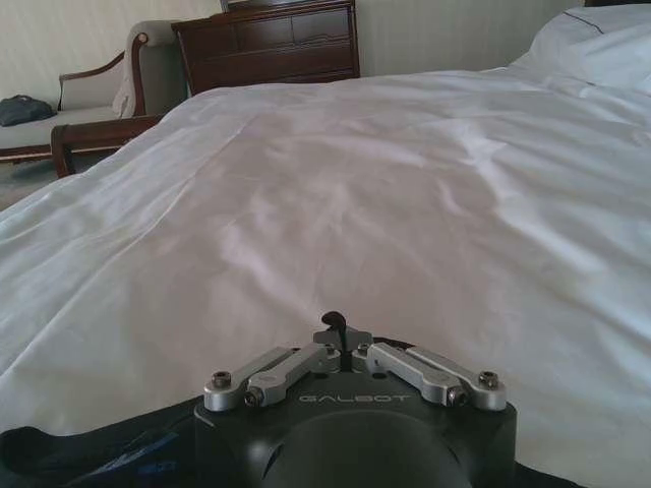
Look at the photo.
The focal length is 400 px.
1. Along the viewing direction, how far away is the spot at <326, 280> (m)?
0.325
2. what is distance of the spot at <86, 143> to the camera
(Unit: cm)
133.4
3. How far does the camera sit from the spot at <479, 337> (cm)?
26.7
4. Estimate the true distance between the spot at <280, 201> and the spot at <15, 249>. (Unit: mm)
306
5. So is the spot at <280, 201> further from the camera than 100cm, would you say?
No.
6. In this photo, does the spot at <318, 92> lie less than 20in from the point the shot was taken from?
No.
